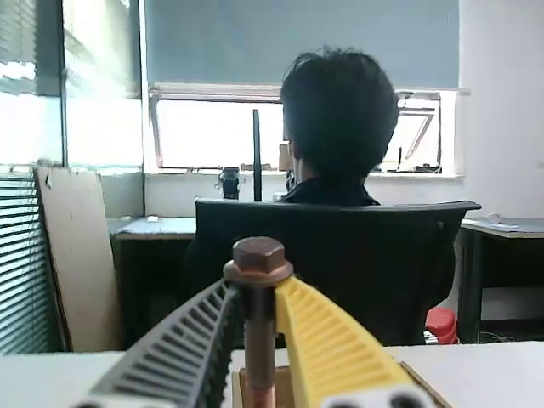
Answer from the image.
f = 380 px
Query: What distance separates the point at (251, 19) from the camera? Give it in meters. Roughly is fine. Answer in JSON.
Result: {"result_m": 2.3}
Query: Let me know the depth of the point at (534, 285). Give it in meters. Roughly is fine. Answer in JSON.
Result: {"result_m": 2.3}
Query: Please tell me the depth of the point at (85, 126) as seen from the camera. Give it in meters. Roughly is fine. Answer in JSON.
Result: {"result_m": 1.5}
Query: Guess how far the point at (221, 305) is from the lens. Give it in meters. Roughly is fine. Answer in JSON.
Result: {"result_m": 0.1}
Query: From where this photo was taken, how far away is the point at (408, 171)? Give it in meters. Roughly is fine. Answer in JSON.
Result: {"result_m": 2.6}
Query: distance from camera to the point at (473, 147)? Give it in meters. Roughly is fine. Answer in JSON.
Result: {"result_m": 2.5}
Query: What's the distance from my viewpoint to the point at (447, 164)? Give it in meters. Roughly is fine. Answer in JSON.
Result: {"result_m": 2.6}
